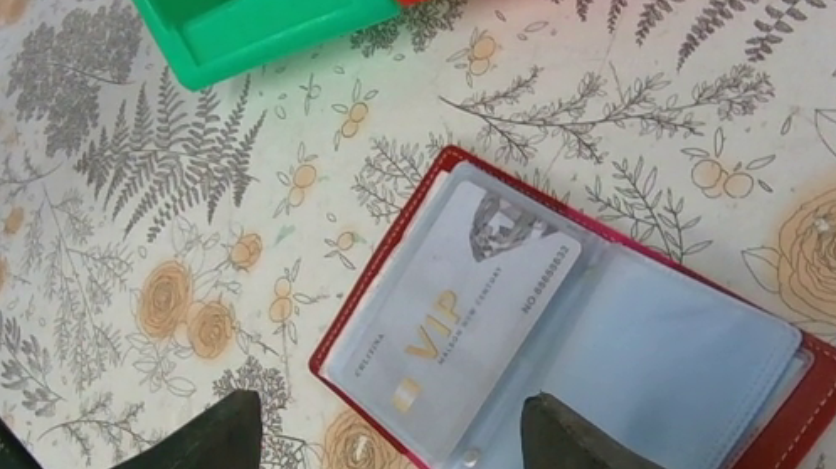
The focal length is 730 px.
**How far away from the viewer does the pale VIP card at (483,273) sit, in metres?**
Around 0.25 metres.

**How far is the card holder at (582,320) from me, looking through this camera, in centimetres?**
Roughly 22 centimetres.

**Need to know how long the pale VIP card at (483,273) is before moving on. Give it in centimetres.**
Somewhere around 9 centimetres.

